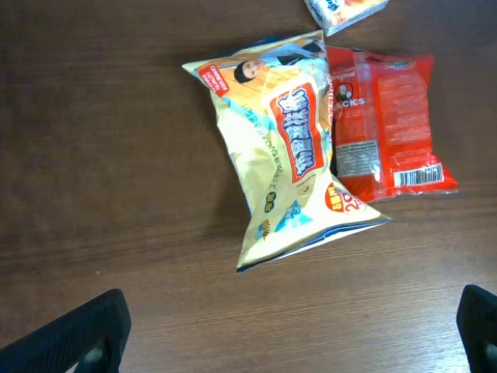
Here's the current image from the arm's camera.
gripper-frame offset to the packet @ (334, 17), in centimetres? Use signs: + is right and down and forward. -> +3.8, -7.8, +29.6
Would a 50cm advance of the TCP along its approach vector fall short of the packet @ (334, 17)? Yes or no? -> No
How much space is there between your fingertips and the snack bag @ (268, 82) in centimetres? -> 22.7
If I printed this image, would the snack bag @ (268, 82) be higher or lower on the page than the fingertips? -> Higher
